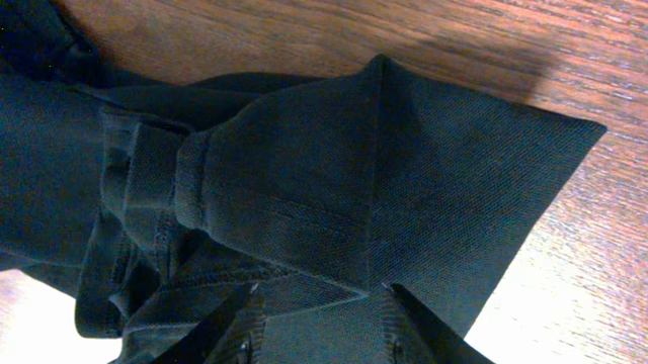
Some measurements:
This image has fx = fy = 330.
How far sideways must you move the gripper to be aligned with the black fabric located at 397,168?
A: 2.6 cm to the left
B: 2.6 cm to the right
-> B
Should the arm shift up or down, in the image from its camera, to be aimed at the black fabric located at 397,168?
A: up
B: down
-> A
